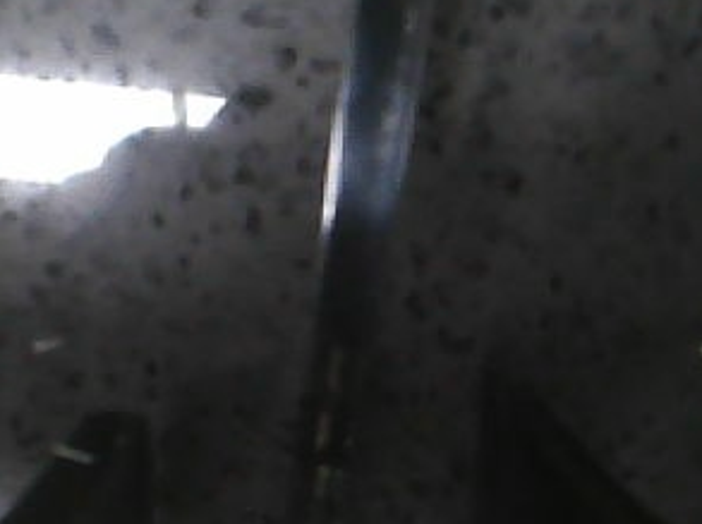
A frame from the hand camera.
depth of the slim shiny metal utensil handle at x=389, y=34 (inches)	4.5
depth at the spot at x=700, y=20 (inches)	4.5
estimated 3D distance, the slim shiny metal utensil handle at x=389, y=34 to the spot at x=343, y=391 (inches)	1.5
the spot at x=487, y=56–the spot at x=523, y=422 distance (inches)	1.4
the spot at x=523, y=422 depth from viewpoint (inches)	4.3
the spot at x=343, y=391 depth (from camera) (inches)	4.9
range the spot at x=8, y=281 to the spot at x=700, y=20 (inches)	2.9
